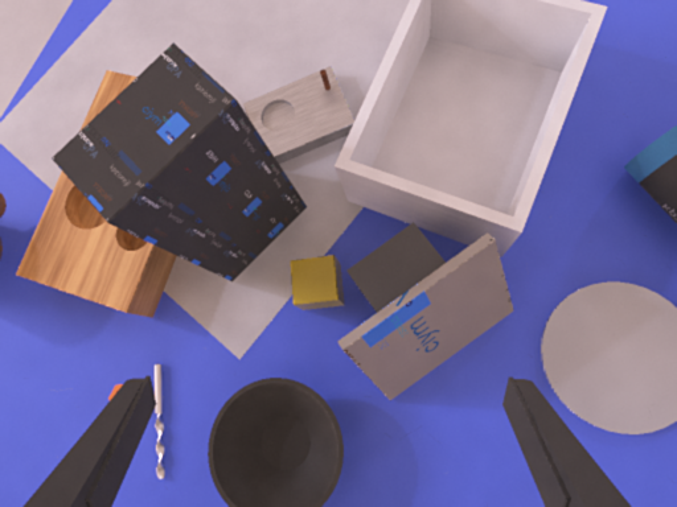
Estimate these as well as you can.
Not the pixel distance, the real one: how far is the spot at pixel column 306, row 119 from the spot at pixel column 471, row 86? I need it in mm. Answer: 136 mm
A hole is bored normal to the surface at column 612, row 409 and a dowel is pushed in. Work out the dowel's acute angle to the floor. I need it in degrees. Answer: 90 degrees
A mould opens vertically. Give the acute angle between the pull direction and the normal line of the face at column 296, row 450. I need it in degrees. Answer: 0 degrees
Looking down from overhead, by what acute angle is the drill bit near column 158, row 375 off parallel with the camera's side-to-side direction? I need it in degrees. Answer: 83 degrees
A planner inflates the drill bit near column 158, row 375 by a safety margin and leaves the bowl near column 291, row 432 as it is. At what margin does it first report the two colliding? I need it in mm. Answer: 54 mm
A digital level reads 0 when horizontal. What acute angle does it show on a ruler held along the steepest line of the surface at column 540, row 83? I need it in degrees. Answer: 0 degrees
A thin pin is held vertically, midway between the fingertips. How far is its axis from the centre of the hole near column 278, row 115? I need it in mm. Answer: 223 mm
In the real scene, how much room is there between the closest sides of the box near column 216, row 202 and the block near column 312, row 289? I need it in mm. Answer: 32 mm
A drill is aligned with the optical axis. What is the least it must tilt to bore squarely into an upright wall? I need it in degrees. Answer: 74 degrees
